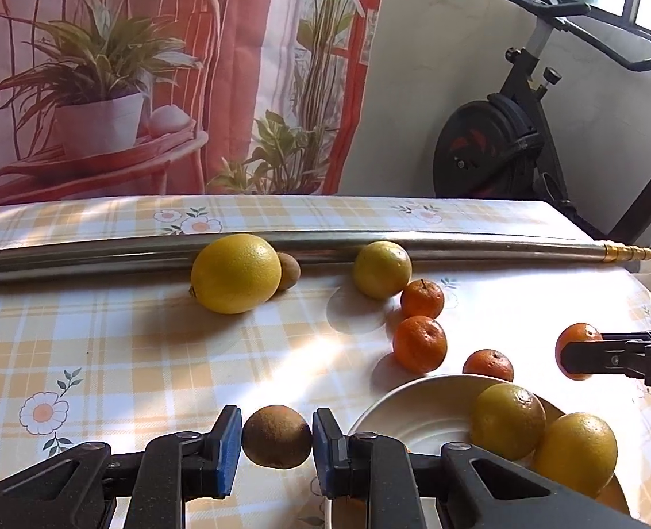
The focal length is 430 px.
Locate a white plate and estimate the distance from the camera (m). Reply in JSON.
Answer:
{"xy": [415, 414], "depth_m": 0.239}

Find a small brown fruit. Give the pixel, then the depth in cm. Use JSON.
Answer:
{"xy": [277, 436], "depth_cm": 13.3}

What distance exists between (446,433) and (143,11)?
0.607m

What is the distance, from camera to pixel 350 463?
0.344ft

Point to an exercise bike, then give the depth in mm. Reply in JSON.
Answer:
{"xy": [512, 127], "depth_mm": 1172}

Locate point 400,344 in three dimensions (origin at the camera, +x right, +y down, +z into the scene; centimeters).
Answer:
(5.1, 5.2, 28.0)

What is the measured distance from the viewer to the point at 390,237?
380 mm

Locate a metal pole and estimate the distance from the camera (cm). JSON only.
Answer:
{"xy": [53, 265], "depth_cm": 27.6}

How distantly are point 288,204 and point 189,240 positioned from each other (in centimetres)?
16.5

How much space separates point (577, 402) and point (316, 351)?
0.220 metres

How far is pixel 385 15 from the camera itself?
1266 millimetres

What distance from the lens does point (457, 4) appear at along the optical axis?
130.3 centimetres

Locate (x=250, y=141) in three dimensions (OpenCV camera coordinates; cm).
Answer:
(-14.2, -24.6, 82.0)

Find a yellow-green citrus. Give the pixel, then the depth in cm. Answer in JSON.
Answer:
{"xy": [381, 269], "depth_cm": 33.2}

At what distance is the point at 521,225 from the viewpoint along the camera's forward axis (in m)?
0.565

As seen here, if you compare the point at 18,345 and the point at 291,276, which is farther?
the point at 291,276

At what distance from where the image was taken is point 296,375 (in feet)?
0.867

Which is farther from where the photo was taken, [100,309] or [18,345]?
[100,309]

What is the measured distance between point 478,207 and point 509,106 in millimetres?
810

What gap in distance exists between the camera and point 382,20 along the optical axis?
127.5 centimetres

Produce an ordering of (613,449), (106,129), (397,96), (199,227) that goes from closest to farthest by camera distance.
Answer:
(613,449), (199,227), (106,129), (397,96)

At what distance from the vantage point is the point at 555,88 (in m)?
1.236

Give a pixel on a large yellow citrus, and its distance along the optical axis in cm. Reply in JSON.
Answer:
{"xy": [235, 272], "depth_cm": 27.4}
